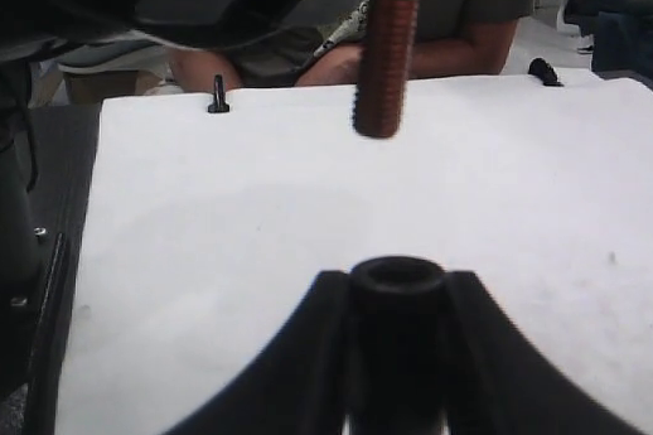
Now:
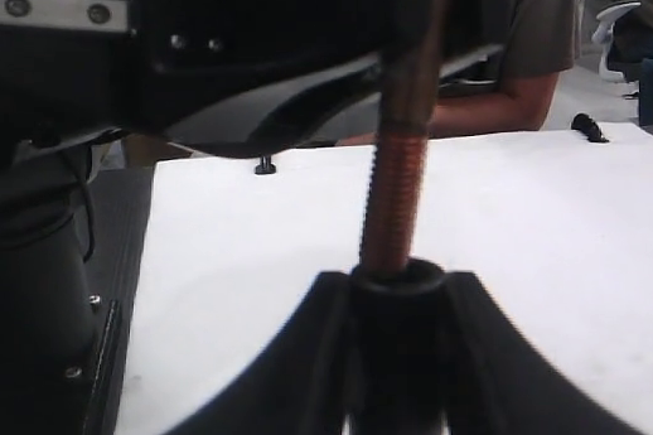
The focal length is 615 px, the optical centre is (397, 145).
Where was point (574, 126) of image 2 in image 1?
[530, 71]
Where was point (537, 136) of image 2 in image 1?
[495, 80]
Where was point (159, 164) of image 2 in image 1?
[106, 101]
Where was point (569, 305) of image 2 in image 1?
[521, 237]
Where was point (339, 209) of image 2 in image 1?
[295, 148]
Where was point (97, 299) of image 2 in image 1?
[43, 231]
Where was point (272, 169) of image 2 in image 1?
[226, 108]
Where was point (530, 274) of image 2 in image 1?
[484, 209]
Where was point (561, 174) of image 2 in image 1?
[517, 116]
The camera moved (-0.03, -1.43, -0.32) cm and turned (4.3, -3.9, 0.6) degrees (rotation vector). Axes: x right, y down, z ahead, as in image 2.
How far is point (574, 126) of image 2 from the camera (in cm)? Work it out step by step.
Same point in image 1: (530, 71)
Lens distortion: small
With the camera's turn undone = (530, 71) rotated by (-4.3, 3.9, -0.6) degrees = (573, 115)
Shift in y = 115 − 126 = -11 px
Pixels from centre = 115 − 145 = -30 px
Depth = (focal length × move down − pixels from centre × move ahead) ÷ shift = (615 × (-1.43) − (-30) × (-0.32)) ÷ (-11) = (-879.45 − 9.6) ÷ (-11) = -889.05 ÷ (-11) = 80.8 cm
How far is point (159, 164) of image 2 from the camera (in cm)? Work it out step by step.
Same point in image 1: (106, 101)
Lens distortion: small
With the camera's turn undone = (106, 101) rotated by (-4.3, 3.9, -0.6) degrees = (156, 151)
Shift in y = 151 − 164 = -13 px
Pixels from centre = 151 − 145 = 6 px
Depth = (focal length × move down − pixels from centre × move ahead) ÷ shift = (615 × (-1.43) − 6 × (-0.32)) ÷ (-13) = (-879.45 − (-1.92)) ÷ (-13) = -877.53 ÷ (-13) = 67.5 cm
